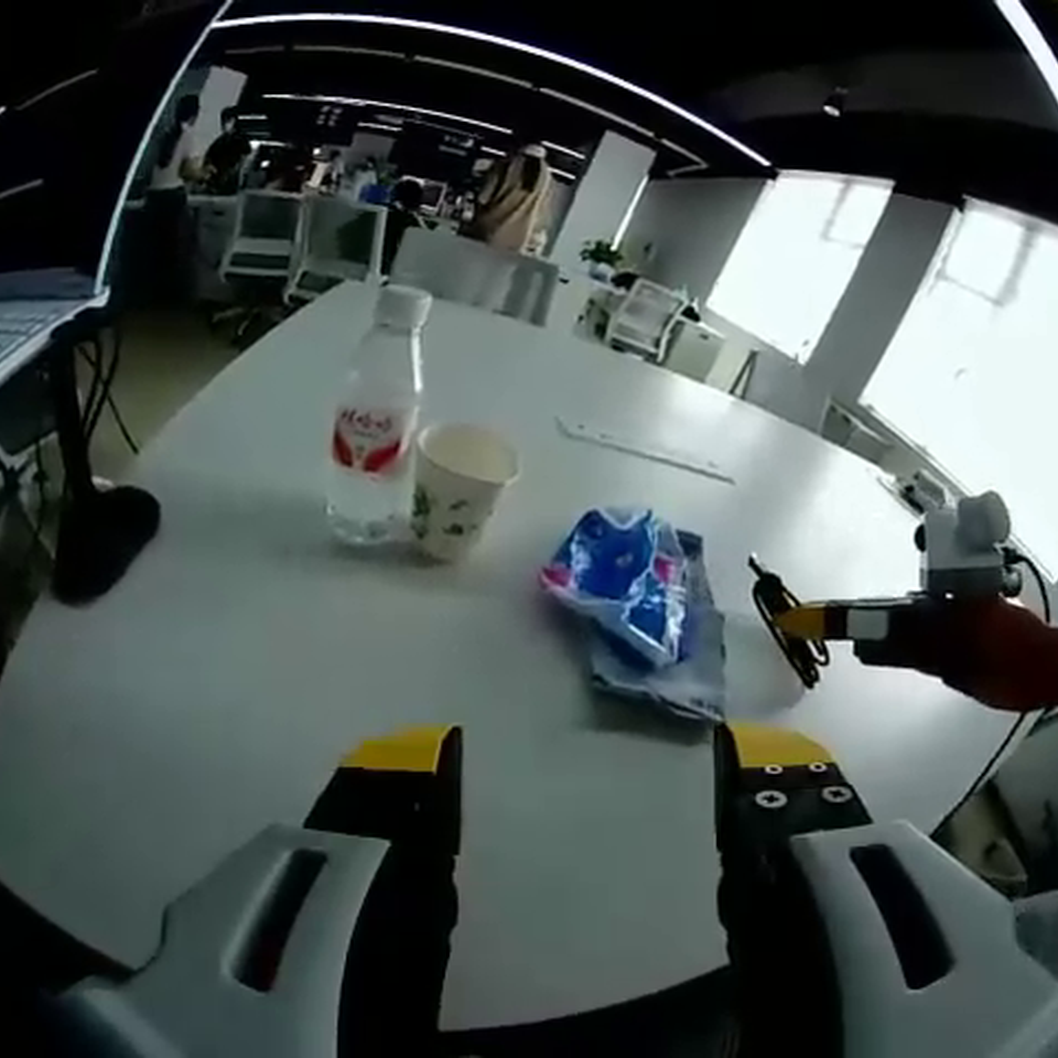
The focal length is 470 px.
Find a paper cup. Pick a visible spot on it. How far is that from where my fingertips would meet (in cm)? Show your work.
Where the fingertips would meet: pixel (580, 705), depth ≈ 12.4 cm
Paper cup: pixel (461, 486), depth ≈ 28.0 cm
Ahead = object depth − fingertip depth = 28.0 − 12.4 = 15.6 cm
Right of the fingertips ≈ -7.6 cm
Down from the fingertips ≈ -7.5 cm
Straight-line distance = √(ahead² + right² + down²) = √(15.6² + (-7.6)² + (-7.5)²) = 18.9 cm
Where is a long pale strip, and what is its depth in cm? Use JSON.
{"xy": [642, 448], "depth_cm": 65.1}
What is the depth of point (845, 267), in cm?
271.3
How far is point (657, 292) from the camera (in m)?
3.058
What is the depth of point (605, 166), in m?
4.443
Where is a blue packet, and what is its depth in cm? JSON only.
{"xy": [631, 578], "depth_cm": 33.4}
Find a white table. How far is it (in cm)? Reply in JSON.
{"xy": [223, 662], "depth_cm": 18.6}
